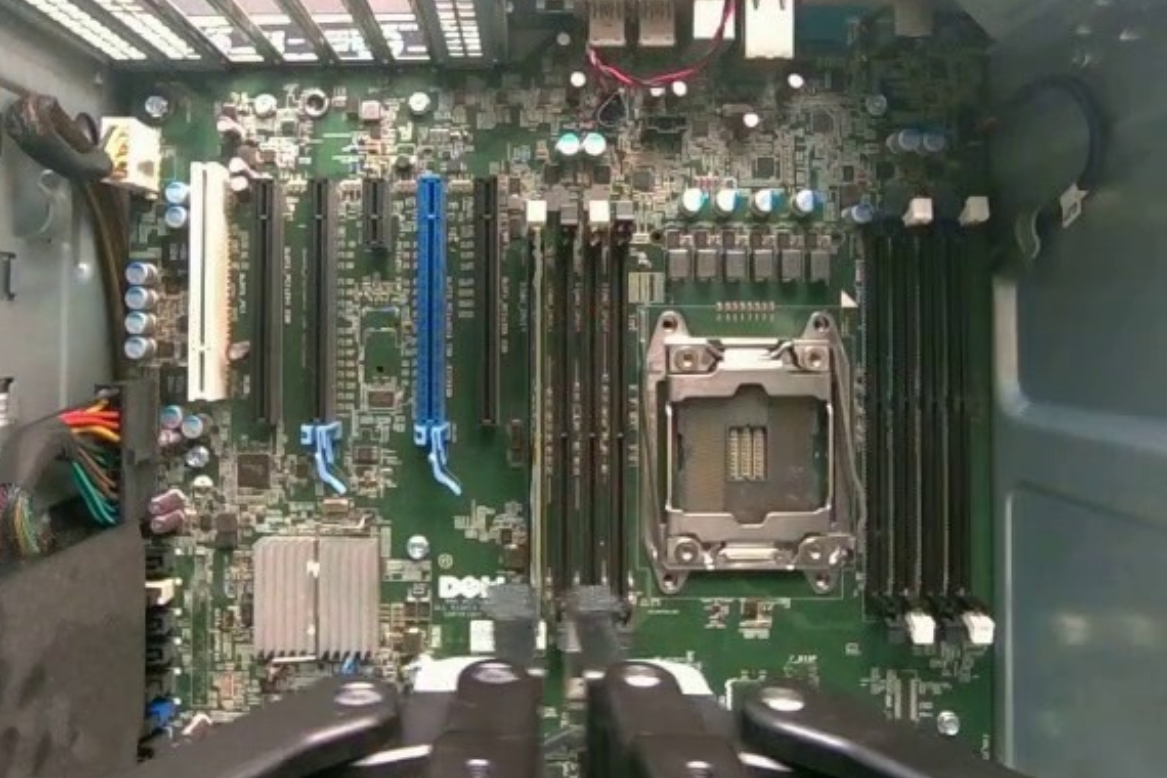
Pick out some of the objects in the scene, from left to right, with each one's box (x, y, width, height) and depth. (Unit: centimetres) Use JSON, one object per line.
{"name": "green motherboard", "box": [129, 16, 864, 742], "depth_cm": 29.7}
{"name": "white expansion slot", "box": [186, 162, 43, 239], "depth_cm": 29.2}
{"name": "black memory slot", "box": [250, 180, 35, 246], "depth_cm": 29.5}
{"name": "black memory slot", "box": [305, 178, 31, 246], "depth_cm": 29.6}
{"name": "black expansion slot", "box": [360, 178, 31, 74], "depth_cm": 29.6}
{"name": "blue expansion slot", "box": [414, 174, 47, 321], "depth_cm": 29.2}
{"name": "black memory slot", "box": [473, 178, 29, 248], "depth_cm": 29.8}
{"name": "black memory slot", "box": [571, 231, 35, 353], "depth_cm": 29.7}
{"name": "black memory slot", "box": [602, 221, 31, 375], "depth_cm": 29.7}
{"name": "black memory slot", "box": [864, 233, 29, 375], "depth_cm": 29.8}
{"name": "black memory slot", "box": [891, 233, 26, 365], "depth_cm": 29.8}
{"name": "black memory slot", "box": [919, 231, 37, 375], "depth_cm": 29.8}
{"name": "black memory slot", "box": [946, 231, 41, 365], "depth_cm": 29.6}

